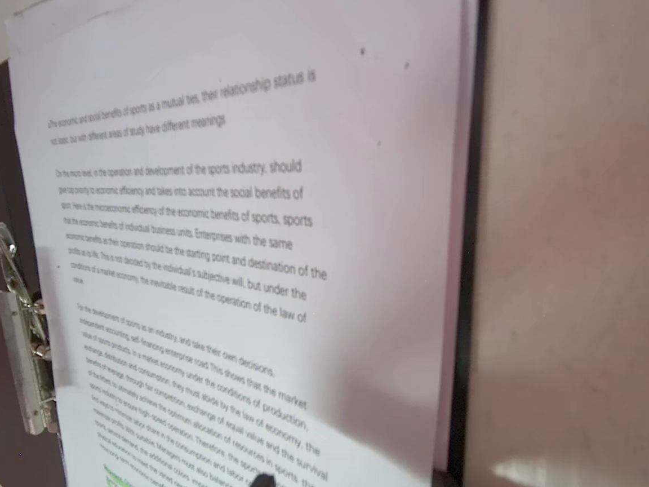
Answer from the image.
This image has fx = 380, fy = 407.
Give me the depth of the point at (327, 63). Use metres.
The point at (327, 63) sits about 0.093 metres away.
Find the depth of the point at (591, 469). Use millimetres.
72 millimetres or so.
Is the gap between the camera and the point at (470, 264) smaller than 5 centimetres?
Nope.
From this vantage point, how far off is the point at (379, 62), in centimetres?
Estimated at 8.6 centimetres.
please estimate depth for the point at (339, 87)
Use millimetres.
The camera is 92 millimetres from the point at (339, 87).
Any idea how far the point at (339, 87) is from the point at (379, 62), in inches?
0.4 inches
